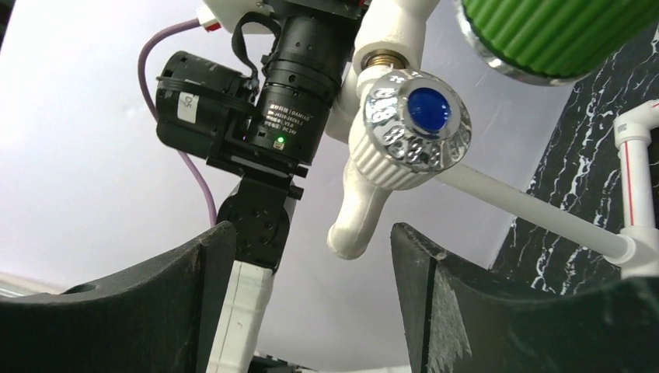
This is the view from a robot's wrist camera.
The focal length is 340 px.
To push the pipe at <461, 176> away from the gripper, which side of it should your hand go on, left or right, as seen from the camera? left
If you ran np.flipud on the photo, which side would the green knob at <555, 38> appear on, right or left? right
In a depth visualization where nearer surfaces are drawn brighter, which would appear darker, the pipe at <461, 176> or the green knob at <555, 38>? the pipe
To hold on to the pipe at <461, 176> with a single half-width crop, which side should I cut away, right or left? left
